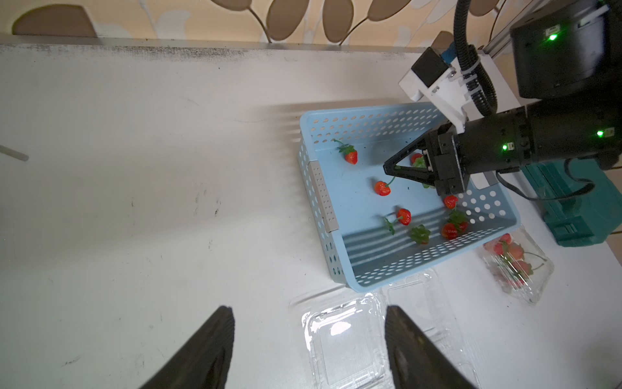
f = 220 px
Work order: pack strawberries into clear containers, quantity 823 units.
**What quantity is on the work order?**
The work order lists a quantity of 823 units.

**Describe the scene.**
A black robot arm with small green lights reaches into a light blue plastic basket holding red strawberries with green leaves. Clear plastic containers sit beside the basket on a pale tabletop, one of them with strawberries inside. A dark teal basket stands at the right, and a leaf-patterned fabric runs along the far edge.

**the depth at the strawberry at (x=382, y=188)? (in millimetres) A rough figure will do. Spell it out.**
Three hundred fifty-three millimetres.

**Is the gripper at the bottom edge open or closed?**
Open

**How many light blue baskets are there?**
There is one light blue basket.

